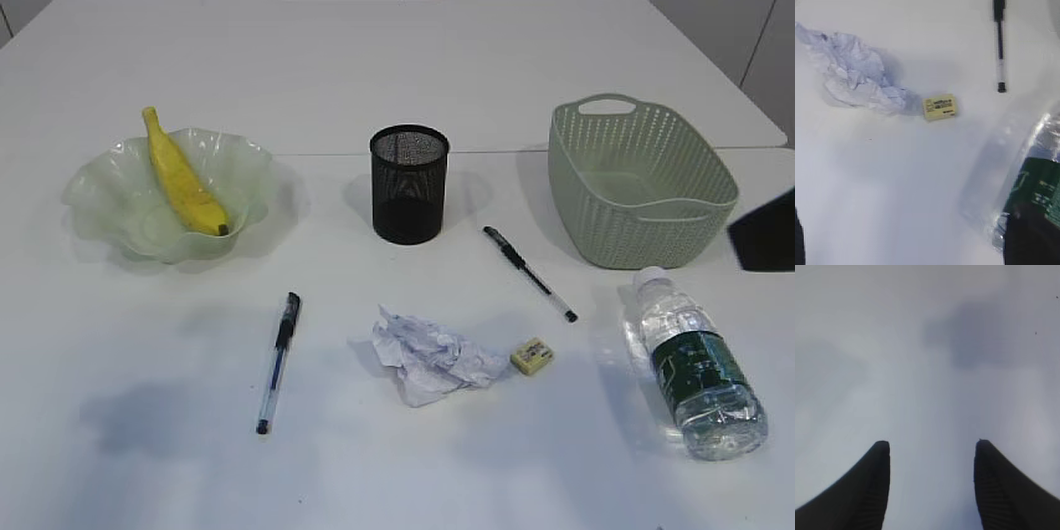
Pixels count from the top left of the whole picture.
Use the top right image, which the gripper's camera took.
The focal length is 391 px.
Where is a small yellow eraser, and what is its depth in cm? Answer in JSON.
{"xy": [940, 107], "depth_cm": 39.3}
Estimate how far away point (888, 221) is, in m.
0.376
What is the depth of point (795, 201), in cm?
38.9
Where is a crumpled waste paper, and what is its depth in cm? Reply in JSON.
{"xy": [855, 73], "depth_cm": 36.3}
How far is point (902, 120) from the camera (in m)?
0.406
